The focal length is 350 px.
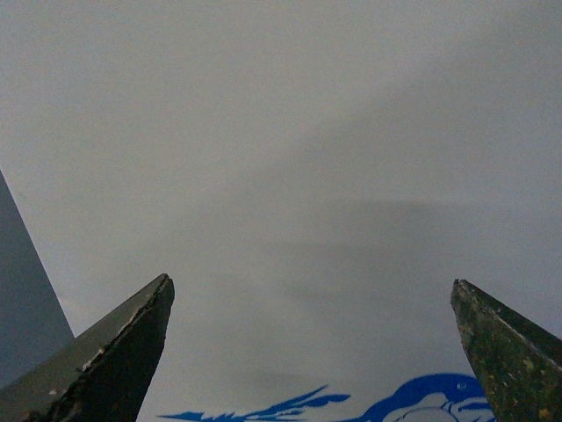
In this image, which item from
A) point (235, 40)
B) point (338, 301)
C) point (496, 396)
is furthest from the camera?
point (338, 301)

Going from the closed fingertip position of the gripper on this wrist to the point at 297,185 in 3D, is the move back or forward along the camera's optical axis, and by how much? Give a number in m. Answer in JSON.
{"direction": "forward", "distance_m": 0.043}

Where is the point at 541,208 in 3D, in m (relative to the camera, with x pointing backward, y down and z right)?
(-0.137, -0.003, 0.103)

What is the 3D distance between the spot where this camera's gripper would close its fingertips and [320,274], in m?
0.061

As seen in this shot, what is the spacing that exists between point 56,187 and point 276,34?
0.119 meters

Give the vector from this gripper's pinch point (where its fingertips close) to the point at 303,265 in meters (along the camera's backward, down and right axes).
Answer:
(-0.059, 0.001, 0.002)

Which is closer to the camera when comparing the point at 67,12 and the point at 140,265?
the point at 67,12

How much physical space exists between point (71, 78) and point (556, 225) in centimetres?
20.1

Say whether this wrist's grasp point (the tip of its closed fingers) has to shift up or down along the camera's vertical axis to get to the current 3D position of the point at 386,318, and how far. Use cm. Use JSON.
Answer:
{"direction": "down", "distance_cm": 2.8}

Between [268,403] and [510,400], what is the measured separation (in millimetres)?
154

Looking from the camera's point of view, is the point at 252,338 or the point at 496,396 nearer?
the point at 496,396

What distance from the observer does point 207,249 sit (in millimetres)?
163

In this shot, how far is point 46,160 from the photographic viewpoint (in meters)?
0.153

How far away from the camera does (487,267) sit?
0.491 ft

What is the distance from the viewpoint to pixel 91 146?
148mm

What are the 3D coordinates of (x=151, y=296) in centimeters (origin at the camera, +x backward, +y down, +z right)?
(-8.6, 2.0, -3.2)

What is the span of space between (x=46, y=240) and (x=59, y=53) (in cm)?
8.9

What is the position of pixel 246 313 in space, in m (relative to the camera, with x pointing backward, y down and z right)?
(-0.176, 0.049, -0.017)

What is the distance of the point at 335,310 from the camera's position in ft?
0.556

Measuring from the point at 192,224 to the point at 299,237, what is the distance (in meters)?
0.049

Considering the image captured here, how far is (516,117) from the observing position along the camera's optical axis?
12.2 centimetres

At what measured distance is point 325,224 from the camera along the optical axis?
15.0 centimetres

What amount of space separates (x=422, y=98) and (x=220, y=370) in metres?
0.169

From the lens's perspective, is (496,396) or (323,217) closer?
(496,396)

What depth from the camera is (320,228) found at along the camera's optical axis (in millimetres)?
151

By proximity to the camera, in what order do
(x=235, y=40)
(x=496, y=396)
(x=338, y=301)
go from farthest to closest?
(x=338, y=301) > (x=235, y=40) > (x=496, y=396)

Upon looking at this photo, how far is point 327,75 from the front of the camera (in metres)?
0.123
